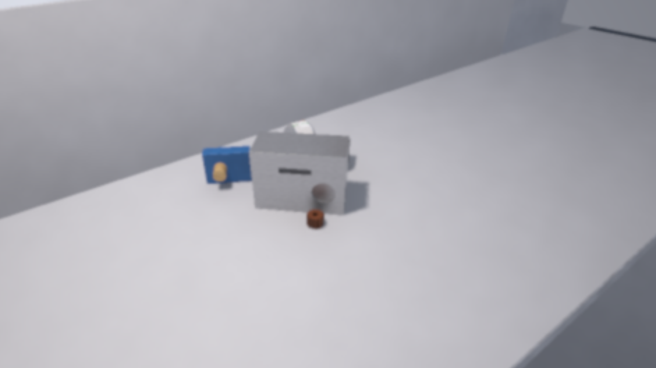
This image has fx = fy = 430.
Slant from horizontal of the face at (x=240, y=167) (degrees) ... 90°
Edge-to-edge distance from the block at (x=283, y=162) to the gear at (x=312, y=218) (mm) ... 12 millimetres
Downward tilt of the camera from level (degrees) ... 34°
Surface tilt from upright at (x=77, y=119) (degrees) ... 0°
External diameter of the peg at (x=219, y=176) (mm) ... 20 millimetres
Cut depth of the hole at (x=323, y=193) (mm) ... 5 millimetres
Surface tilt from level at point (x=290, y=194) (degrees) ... 90°
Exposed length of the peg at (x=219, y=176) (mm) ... 24 millimetres
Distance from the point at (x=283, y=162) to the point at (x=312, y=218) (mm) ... 88 millimetres
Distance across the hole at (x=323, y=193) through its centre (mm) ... 35 millimetres
